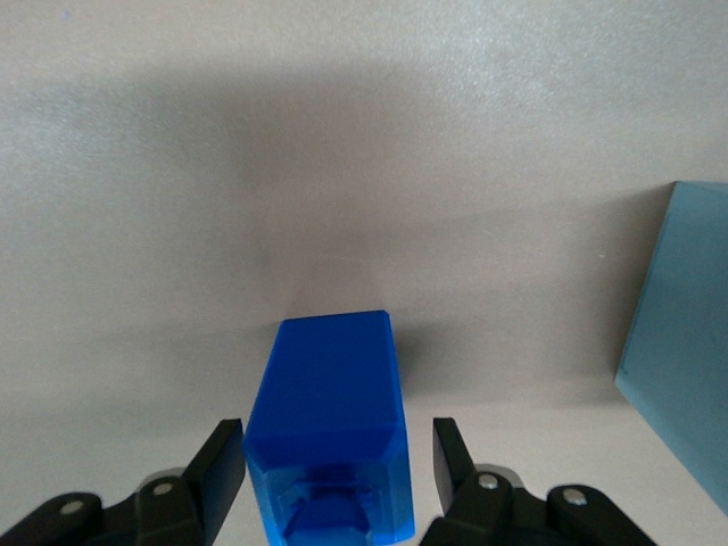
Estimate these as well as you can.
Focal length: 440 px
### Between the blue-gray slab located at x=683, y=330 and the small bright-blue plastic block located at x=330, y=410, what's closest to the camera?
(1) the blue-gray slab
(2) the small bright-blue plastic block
2

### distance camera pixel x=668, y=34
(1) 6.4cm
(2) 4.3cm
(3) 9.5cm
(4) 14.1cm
4

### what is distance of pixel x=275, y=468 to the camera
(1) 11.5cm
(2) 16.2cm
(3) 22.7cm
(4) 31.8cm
1

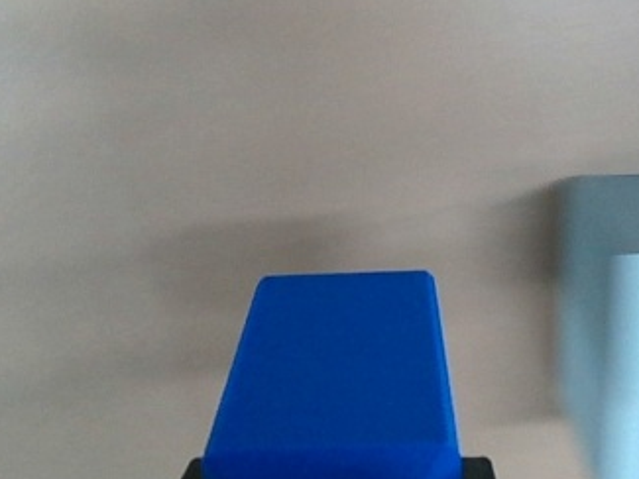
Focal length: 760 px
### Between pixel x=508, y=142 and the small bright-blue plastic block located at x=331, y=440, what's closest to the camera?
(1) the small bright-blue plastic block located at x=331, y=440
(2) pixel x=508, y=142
1

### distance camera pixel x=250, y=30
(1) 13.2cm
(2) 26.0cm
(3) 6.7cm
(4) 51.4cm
2

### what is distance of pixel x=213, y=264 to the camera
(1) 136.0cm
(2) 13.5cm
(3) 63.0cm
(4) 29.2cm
4

